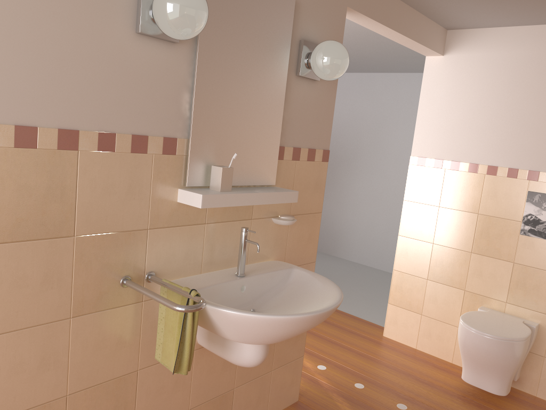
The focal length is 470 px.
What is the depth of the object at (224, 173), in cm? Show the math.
Opposite edges: (235, 153), (229, 191)
Real size ≈ 14.8 cm
Apparent size = √((235 − 229)² + (191 − 153)²) = 38 px
Depth = focal length × real size ÷ apparent size = 470 × 14.8 ÷ 38 = 183.1 cm
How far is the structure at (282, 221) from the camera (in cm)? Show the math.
Opposite edges: (271, 218), (296, 220)
Real size ≈ 11.5 cm
Apparent size = √((296 − 271)² + (220 − 218)²) = 25 px
Depth = focal length × real size ÷ apparent size = 470 × 11.5 ÷ 25 = 216.2 cm
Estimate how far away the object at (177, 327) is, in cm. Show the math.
Opposite edges: (181, 285), (174, 373)
Real size ≈ 30.5 cm
Apparent size = √((181 − 174)² + (373 − 285)²) = 88 px
Depth = focal length × real size ÷ apparent size = 470 × 30.5 ÷ 88 = 162.9 cm
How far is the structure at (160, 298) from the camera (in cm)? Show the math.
Opposite edges: (124, 276), (199, 310)
Real size ≈ 27.5 cm
Apparent size = √((199 − 124)² + (310 − 276)²) = 82 px
Depth = focal length × real size ÷ apparent size = 470 × 27.5 ÷ 82 = 157.6 cm
